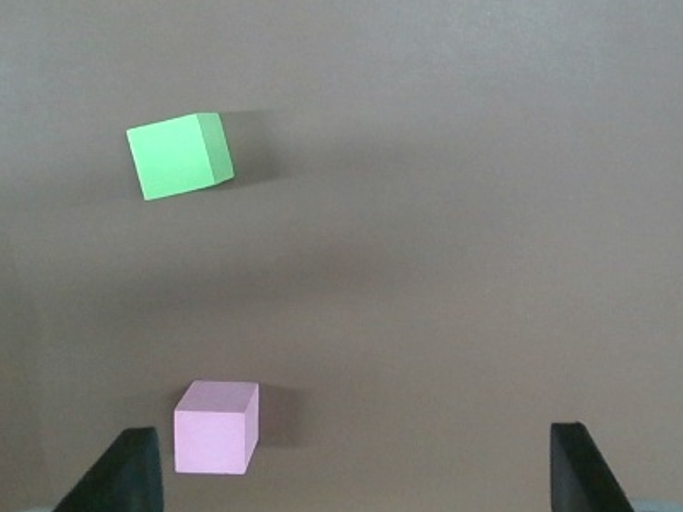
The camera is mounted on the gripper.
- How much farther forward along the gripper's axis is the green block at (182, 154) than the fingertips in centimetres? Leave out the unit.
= 37.2
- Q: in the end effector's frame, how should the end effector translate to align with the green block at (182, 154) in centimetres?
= 16.0 left, then 4.7 up
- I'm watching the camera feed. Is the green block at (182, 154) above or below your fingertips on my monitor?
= above
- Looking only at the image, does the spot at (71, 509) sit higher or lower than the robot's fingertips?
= lower
